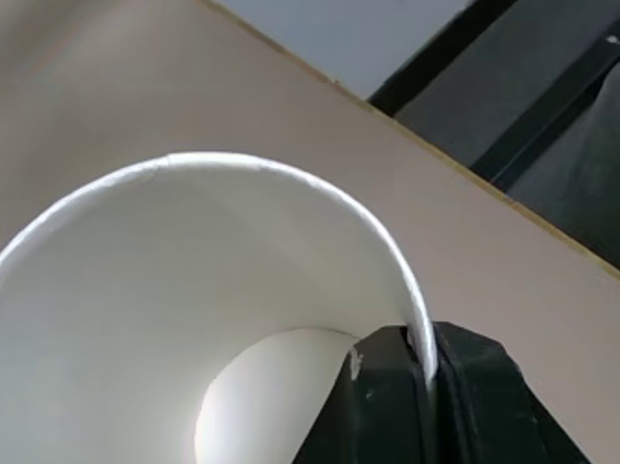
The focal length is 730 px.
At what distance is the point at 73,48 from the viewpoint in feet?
1.455

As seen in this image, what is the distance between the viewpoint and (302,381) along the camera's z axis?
0.142 m

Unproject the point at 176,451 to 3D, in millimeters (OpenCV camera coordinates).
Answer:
(-26, 43, 142)

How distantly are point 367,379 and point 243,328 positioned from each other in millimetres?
71

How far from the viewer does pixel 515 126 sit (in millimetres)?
1098

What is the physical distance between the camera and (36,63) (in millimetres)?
450

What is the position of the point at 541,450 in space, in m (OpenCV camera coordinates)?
(0.021, 0.020, 0.065)

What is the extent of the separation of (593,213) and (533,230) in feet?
0.640

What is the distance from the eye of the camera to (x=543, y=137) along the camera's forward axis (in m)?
1.081

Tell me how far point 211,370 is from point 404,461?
8.7 cm

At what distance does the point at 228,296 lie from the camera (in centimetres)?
13.4

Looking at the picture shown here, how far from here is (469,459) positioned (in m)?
0.065

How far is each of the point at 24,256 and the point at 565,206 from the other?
0.447 meters

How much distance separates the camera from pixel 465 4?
1151 millimetres

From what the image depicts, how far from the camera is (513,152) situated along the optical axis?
1.079m

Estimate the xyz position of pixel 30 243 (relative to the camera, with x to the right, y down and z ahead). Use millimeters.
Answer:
(-36, 2, 95)
